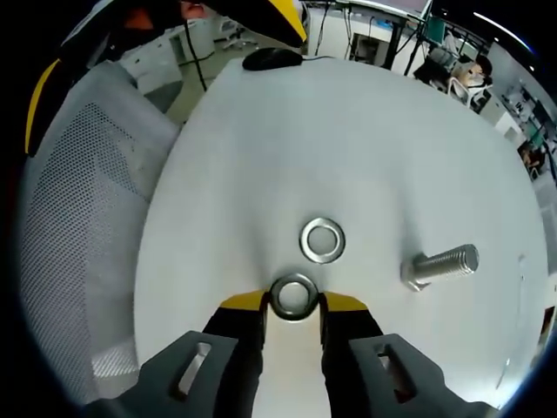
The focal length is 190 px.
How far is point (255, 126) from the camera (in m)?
0.19
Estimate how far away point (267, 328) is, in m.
0.11
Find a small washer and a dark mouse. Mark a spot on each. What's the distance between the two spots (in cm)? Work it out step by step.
Small washer: at (319, 222), depth ≈ 14.3 cm
Dark mouse: at (265, 58), depth ≈ 23.8 cm
Difference in the image plane ≈ 28.4 cm
Depth difference = 23.8 − 14.3 = 9.5 cm
Distance = √(difference in the image plane² + depth difference²) = √(28.4² + 9.5²) = 29.9 cm
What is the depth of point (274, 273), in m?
0.13
